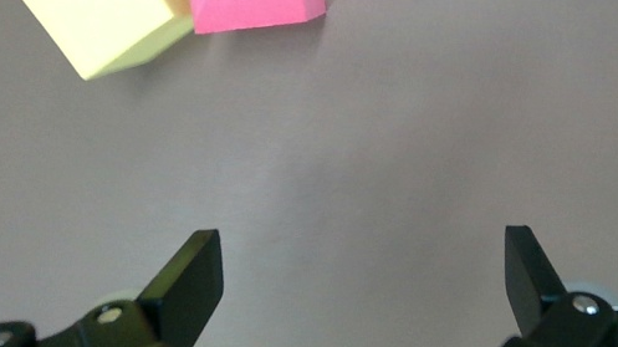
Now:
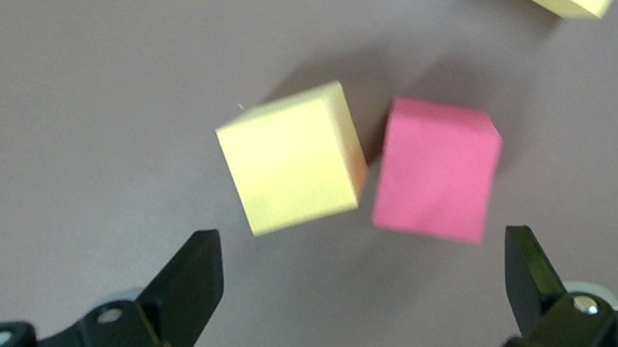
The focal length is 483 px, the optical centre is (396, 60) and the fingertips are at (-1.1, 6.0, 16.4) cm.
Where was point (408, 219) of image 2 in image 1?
[230, 16]
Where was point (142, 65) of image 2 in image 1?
out of view
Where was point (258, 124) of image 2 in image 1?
out of view
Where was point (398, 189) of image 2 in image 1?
out of view
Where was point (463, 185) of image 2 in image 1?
out of view
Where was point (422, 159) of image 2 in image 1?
out of view
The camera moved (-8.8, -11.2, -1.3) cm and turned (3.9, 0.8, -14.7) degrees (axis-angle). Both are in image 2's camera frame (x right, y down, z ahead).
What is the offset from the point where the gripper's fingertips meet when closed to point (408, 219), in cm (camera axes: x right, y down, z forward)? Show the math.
Same point in image 1: (230, 16)
Lens distortion: small
Without the rotation = (230, 16) rotated by (-3.9, -0.8, 14.7) degrees = (236, 7)
Shift in y = 7 - 219 = -212 px
Pixels from centre = 7 - 60 = -53 px
Depth = (focal length * move down - pixels from centre * move ahead) / shift = (483 * (-11.2) - (-53) * (-1.3)) / (-212) = (-5409.6 - 68.9) / (-212) = -5478.5 / (-212) = 25.8 cm
Right of the camera = (x - centre x) * depth / focal length = (408 - 396) * 25.8 / 483 = 0.6 cm
Down from the camera = (y - centre y) * depth / focal length = (219 - 60) * 25.8 / 483 = 8.5 cm
Offset = (right, down, depth) - fingertips = (0.6, 8.5, 25.8) - (-1.1, 6.0, 16.4) = (1.7, 2.5, 9.4) cm
Between the fingers? no
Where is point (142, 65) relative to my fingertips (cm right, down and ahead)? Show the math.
Same point in image 1: out of view, so can't triangulate
Depth by eye: about 31.4 cm
Right of the camera = (x - centre x) * depth / focal length = (142 - 396) * 31.4 / 483 = -16.5 cm
Down from the camera = (y - centre y) * depth / focal length = (65 - 60) * 31.4 / 483 = 0.3 cm
Offset = (right, down, depth) - fingertips = (-16.5, 0.3, 31.4) - (-1.1, 6.0, 16.4) = (-15.4, -5.7, 15.0) cm
Between the fingers? no
